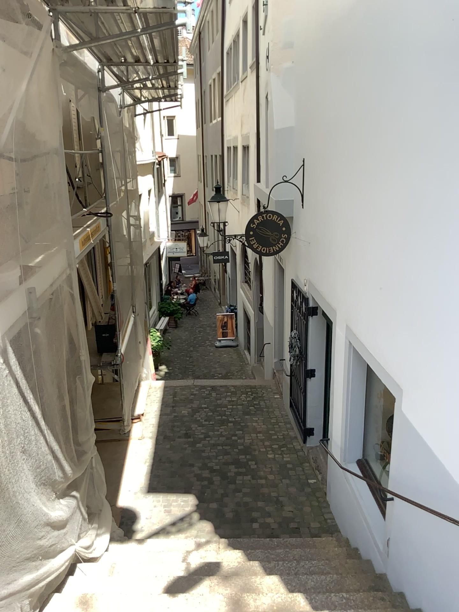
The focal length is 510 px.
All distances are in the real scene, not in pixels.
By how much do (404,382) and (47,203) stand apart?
2629 millimetres

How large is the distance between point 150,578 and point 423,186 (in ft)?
10.8

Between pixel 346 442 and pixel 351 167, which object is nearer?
pixel 351 167

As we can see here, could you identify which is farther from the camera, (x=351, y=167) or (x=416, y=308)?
(x=351, y=167)

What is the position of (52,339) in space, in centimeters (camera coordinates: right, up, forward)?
(-121, -24, 347)

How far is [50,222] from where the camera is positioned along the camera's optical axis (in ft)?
11.5

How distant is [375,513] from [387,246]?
2100mm

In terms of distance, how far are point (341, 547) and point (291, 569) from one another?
77 centimetres

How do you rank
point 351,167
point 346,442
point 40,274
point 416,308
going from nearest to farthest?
point 416,308 → point 40,274 → point 351,167 → point 346,442

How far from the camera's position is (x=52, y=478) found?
323 cm

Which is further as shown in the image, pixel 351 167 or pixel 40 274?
pixel 351 167

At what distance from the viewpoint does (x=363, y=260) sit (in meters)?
3.98

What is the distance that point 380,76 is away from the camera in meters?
3.45

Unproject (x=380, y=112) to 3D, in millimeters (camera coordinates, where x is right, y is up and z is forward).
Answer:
(1025, 1313, 3484)

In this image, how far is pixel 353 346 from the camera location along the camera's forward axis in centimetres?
452

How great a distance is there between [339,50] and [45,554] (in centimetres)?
443

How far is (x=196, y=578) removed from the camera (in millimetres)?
3781

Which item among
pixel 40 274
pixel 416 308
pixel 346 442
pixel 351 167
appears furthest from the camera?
pixel 346 442

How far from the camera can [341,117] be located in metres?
4.38

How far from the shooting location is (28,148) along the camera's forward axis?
2.95 m

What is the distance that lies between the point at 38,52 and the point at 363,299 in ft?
9.15

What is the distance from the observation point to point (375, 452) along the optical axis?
441 centimetres

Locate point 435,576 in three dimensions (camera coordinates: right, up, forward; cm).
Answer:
(116, -154, 289)
